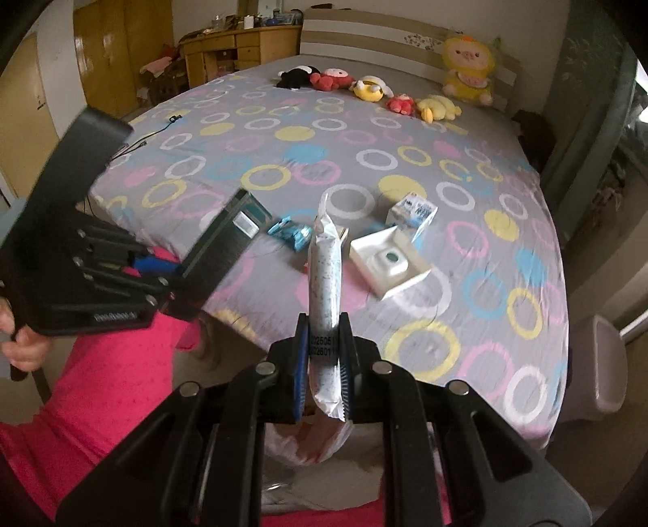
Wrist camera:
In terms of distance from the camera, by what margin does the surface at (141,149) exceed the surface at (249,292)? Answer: 25.6cm
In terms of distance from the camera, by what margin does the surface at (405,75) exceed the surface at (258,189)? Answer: 88.4cm
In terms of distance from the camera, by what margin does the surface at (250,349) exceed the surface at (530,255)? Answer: 29.7cm
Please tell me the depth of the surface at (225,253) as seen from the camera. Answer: 18.3cm
